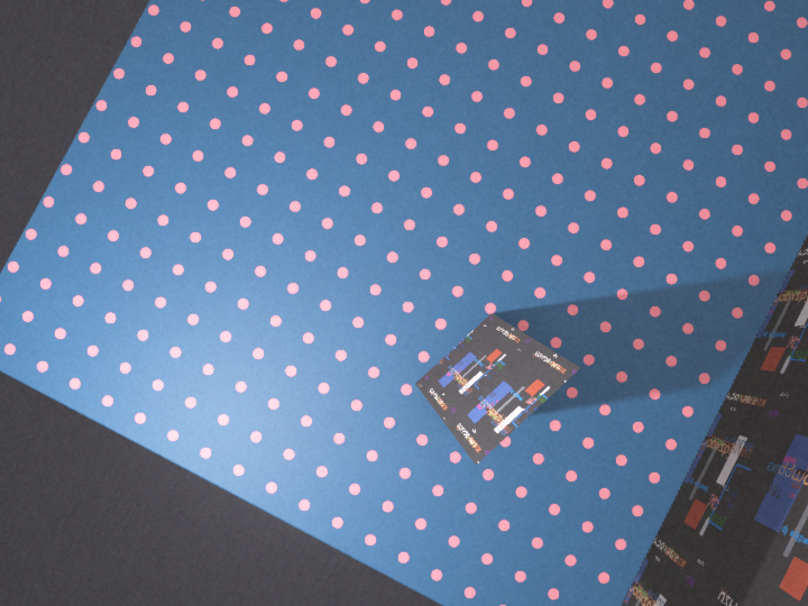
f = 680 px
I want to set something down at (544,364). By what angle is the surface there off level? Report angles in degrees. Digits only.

72

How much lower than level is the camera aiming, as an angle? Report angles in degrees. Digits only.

88

